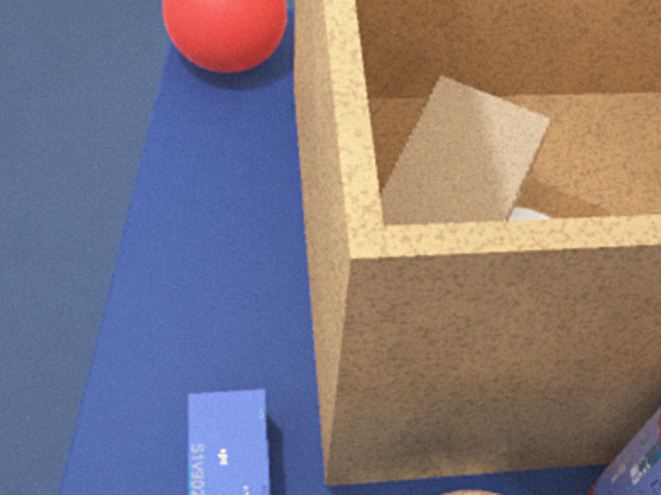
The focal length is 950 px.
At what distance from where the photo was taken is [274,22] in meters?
0.579

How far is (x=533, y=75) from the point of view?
0.597 metres

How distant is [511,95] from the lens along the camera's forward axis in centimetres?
61.2

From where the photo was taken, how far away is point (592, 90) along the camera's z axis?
0.614 m

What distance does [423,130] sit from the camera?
50.3 centimetres

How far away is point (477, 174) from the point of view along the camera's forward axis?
1.614 ft

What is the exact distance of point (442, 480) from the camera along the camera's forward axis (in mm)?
477
